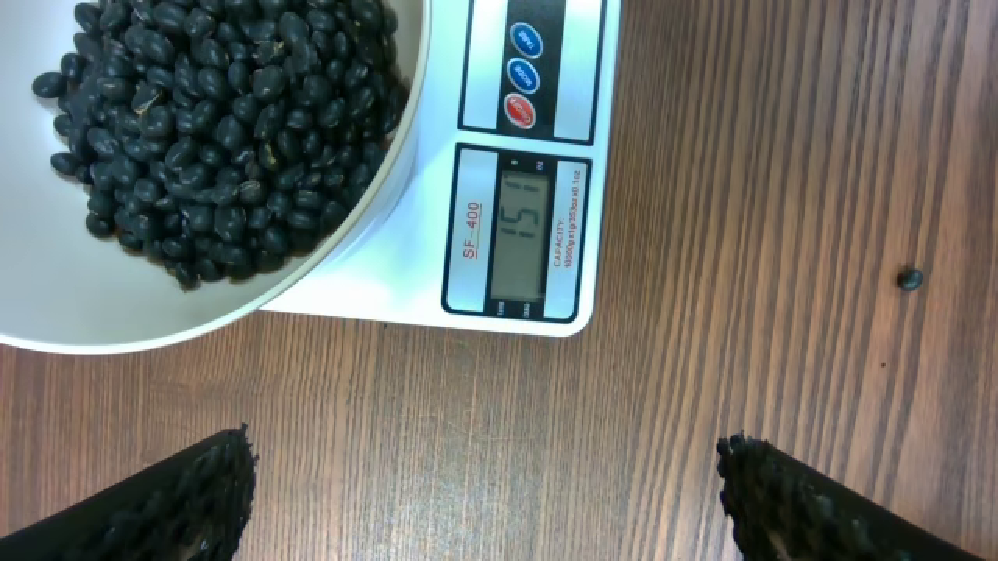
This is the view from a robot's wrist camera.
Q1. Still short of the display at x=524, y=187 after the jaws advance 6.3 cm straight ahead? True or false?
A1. True.

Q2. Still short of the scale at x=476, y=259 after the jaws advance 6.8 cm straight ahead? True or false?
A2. True.

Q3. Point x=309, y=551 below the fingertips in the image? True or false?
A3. True.

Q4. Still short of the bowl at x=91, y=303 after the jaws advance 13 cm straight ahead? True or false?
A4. False.

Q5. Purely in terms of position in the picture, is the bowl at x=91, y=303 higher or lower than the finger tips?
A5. Higher.

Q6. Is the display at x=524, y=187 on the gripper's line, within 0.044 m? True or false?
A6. True.

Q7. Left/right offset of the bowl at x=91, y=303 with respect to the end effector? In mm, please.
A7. Left: 122 mm.

